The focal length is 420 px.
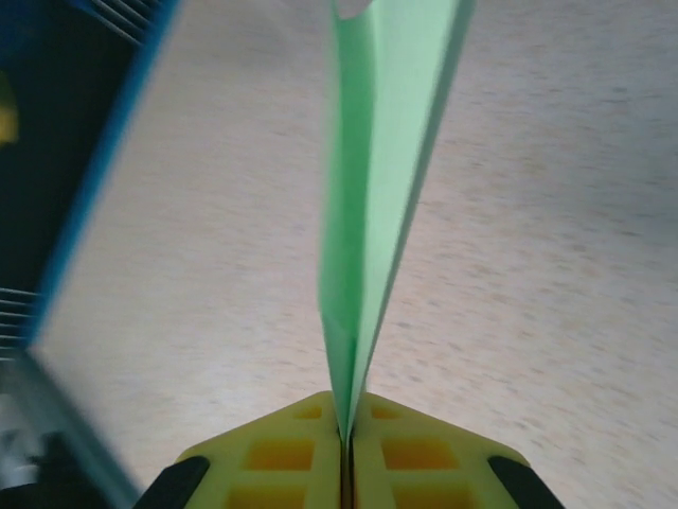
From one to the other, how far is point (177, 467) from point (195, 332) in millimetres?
383

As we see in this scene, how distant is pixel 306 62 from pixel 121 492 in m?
0.479

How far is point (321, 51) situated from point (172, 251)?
10.71 inches

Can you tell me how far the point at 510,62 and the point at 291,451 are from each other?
322mm

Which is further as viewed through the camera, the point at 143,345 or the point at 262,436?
the point at 143,345

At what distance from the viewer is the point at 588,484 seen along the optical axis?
0.730ft

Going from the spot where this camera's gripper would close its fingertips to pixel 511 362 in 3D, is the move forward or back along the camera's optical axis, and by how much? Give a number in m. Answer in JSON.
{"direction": "forward", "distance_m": 0.164}

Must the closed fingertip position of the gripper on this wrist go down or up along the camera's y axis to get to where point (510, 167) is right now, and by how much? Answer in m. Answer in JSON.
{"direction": "up", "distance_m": 0.098}

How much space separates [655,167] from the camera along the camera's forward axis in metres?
0.239

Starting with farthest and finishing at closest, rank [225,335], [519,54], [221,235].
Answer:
1. [221,235]
2. [225,335]
3. [519,54]

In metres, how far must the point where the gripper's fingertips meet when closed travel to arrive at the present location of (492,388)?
0.197

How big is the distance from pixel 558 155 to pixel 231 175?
31.6 cm

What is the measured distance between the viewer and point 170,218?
492mm

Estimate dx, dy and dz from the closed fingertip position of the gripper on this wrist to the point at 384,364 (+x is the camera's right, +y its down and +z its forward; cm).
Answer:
(3.0, 4.2, 21.0)

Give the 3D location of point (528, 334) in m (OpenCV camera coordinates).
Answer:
(0.116, 0.047, 0.256)

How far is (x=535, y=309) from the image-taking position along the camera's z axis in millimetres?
257

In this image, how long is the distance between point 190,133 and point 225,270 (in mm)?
203

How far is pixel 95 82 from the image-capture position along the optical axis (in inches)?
25.25

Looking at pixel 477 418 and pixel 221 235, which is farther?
pixel 221 235

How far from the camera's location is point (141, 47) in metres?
0.675

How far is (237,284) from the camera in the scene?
1.323 ft

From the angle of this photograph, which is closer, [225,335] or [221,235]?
[225,335]

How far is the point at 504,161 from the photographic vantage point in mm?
289

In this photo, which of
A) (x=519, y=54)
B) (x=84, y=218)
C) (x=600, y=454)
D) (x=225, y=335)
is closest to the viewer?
(x=600, y=454)

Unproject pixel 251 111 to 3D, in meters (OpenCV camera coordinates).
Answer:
(-0.098, -0.161, 0.454)

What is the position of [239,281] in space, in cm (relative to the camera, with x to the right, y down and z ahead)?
(-9.8, 2.2, 40.3)

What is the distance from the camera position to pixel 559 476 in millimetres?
230
